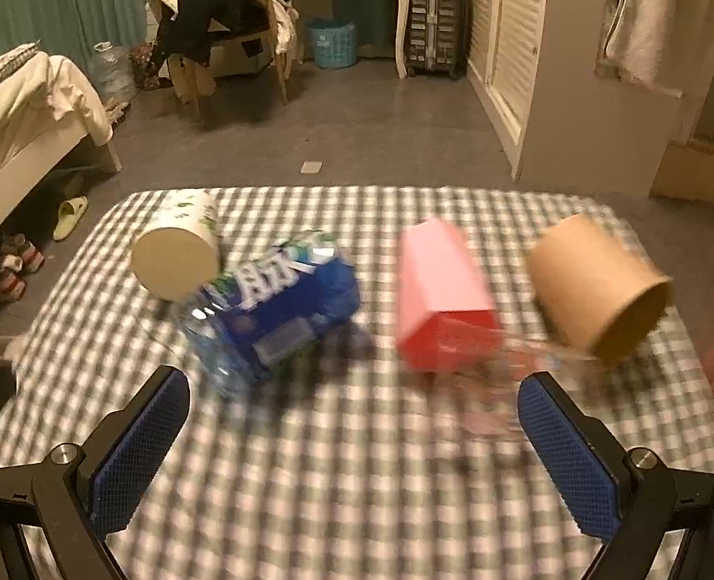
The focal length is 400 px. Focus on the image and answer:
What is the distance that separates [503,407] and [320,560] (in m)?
0.147

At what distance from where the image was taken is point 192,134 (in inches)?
65.83

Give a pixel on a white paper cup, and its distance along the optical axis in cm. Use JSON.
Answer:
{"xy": [179, 250], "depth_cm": 27.1}

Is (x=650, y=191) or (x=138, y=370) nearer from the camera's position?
(x=138, y=370)

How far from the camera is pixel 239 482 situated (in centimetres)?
20.8

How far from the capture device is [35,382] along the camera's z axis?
0.240 meters

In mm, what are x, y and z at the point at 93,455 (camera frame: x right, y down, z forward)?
(-54, 35, 63)

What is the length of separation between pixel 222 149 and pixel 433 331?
1579 mm

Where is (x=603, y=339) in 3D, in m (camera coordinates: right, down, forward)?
(0.188, 0.042, 0.260)

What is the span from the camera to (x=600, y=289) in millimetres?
210

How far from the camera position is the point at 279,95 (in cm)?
194.4

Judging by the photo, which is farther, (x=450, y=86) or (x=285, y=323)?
(x=450, y=86)

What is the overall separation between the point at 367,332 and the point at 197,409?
13.1 cm

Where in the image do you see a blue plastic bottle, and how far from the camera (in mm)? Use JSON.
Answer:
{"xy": [278, 314], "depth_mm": 224}

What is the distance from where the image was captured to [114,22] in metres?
2.241

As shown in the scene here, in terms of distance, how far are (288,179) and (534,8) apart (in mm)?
1099

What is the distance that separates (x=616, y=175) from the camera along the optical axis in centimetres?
121.7

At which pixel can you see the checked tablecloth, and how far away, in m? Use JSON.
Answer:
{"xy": [355, 468], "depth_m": 0.216}

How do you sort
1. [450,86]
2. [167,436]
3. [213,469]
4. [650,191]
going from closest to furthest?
1. [167,436]
2. [213,469]
3. [650,191]
4. [450,86]

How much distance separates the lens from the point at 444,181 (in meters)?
1.329

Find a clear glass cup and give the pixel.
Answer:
(490,391)

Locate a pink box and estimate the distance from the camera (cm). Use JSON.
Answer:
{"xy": [442, 295], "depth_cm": 22.7}

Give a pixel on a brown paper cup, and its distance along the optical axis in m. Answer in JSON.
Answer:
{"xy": [599, 295], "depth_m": 0.209}
